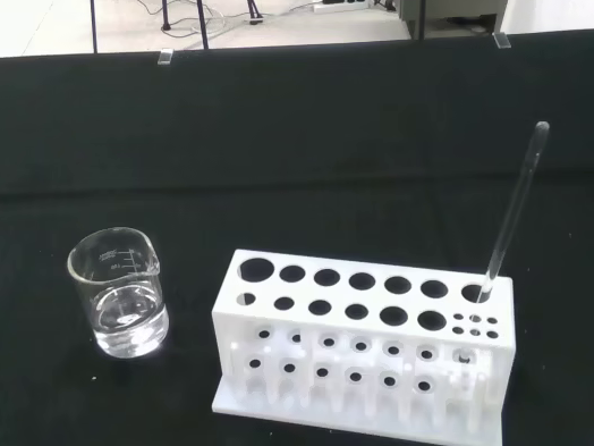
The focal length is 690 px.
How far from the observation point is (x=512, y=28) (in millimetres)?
1707

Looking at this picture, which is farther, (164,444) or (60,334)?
(60,334)

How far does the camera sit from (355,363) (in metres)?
0.548

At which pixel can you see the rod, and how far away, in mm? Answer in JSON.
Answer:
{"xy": [515, 210], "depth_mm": 472}

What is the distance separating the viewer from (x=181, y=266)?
70.1 cm

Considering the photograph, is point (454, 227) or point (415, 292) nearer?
point (415, 292)

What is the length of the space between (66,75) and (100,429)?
0.600 m

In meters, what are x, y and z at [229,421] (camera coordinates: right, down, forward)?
(-0.054, 0.161, 0.565)

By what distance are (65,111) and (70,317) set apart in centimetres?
37.2

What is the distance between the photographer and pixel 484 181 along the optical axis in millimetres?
779

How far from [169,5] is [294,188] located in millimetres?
2306

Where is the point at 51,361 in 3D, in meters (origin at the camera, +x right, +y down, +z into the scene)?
(-0.215, 0.122, 0.619)

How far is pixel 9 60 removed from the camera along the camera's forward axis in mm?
1039

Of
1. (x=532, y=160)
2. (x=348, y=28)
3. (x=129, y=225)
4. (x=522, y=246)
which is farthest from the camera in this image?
(x=348, y=28)

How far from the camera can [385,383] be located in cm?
56.5

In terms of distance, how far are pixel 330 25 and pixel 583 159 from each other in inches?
79.20

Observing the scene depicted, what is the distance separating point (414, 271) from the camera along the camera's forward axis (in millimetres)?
558

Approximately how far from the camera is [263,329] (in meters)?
0.554
